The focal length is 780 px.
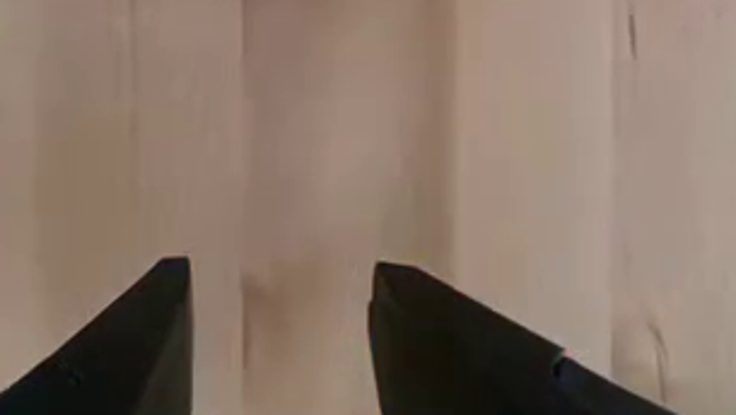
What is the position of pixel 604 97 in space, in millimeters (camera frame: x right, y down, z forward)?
(55, -27, 201)

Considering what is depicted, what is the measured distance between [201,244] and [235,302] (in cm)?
1.5

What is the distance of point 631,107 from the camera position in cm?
20.4

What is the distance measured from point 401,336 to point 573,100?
12.0 cm

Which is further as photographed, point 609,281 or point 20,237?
point 609,281

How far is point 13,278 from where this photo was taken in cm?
16.1

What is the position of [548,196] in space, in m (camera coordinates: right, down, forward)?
(0.042, -0.003, 0.199)

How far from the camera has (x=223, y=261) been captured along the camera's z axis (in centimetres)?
17.5

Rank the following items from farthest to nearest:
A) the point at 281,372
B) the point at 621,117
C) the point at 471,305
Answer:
the point at 621,117 → the point at 281,372 → the point at 471,305

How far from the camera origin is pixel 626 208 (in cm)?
20.5

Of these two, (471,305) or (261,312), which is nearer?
(471,305)

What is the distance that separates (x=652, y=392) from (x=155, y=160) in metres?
0.134

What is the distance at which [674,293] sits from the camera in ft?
0.692

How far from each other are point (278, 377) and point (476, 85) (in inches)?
3.22

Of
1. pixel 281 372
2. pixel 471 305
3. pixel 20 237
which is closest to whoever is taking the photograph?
pixel 471 305

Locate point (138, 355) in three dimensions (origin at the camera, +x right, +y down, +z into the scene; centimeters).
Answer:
(-2.2, 1.4, 7.3)

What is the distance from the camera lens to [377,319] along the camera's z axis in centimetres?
10.6

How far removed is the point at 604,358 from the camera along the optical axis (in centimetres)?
20.6

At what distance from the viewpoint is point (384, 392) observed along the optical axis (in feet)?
0.338

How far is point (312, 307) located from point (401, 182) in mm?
36

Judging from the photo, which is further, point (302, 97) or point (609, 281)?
point (609, 281)

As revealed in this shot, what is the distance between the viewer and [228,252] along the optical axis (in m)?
0.175

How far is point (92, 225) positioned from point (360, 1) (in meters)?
0.079
